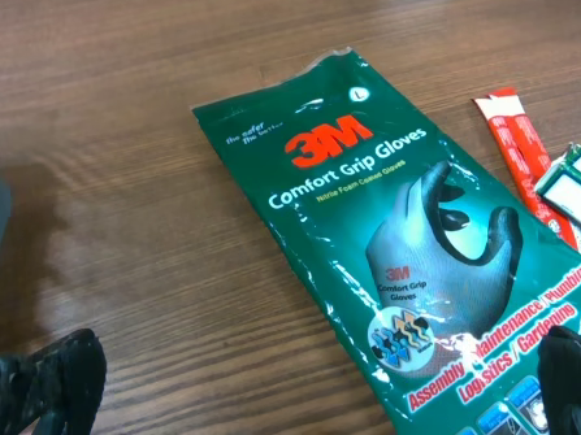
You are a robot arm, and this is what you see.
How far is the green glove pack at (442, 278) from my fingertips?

About 5.4 inches straight-line.

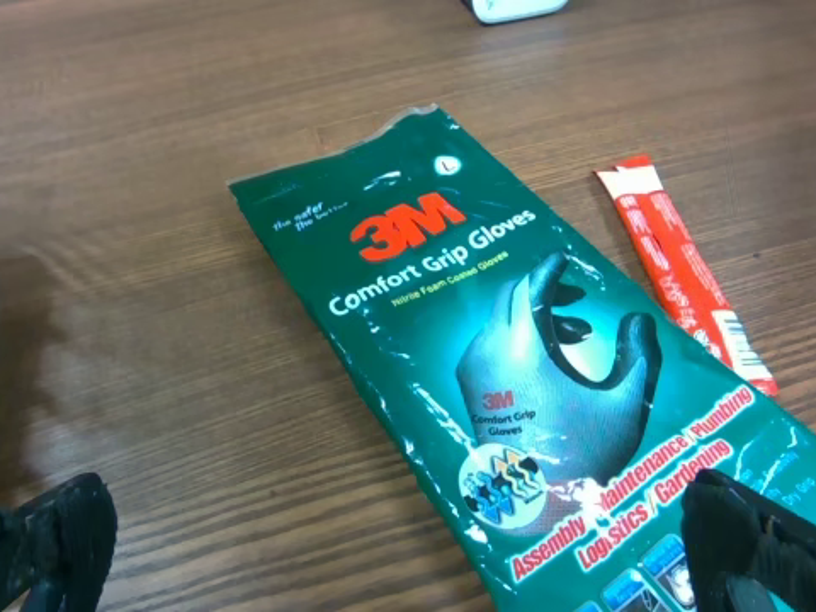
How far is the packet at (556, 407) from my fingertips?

About 5.4 inches straight-line.

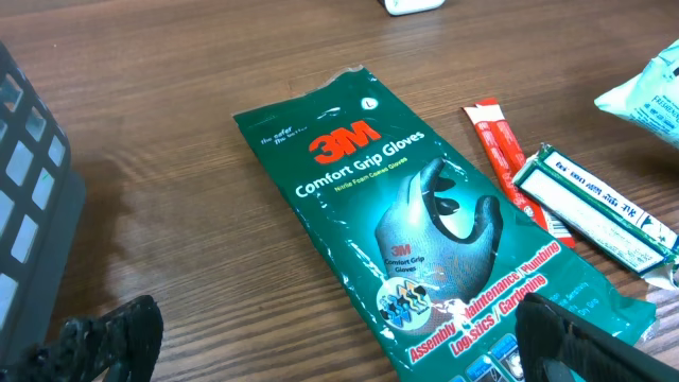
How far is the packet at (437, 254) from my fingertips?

About 5.4 inches straight-line.

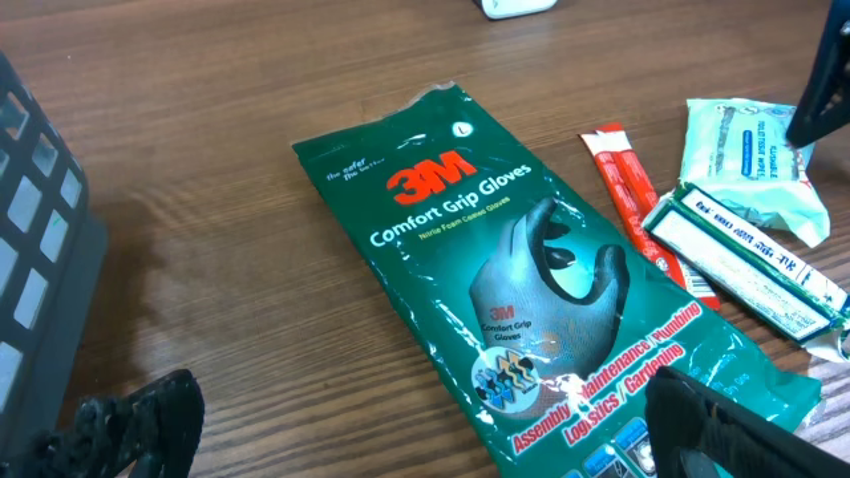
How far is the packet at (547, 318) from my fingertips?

About 5.4 inches straight-line.

